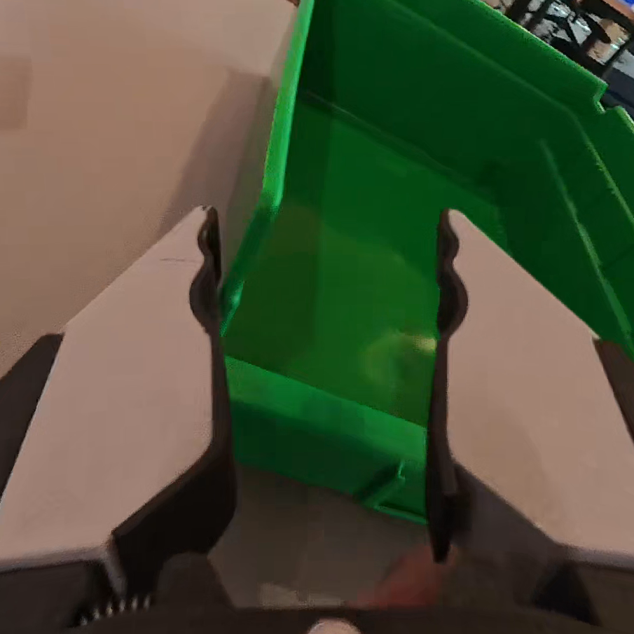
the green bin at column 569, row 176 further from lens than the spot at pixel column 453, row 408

yes

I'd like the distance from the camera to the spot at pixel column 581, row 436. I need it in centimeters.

7.6 cm

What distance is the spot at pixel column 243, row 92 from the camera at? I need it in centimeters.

33.1 cm

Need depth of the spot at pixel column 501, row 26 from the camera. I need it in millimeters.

325 mm

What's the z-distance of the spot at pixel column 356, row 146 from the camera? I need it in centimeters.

34.7 cm

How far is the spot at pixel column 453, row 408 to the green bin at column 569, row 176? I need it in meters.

0.312 m

